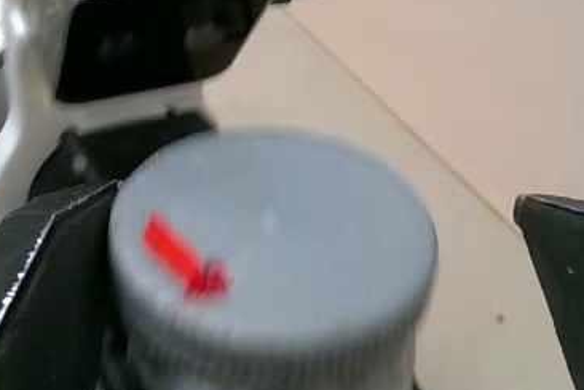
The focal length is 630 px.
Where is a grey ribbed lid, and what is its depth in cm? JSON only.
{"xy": [323, 242], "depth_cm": 8.4}
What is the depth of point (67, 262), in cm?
7.3
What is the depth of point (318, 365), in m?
0.072
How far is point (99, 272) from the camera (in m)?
0.083
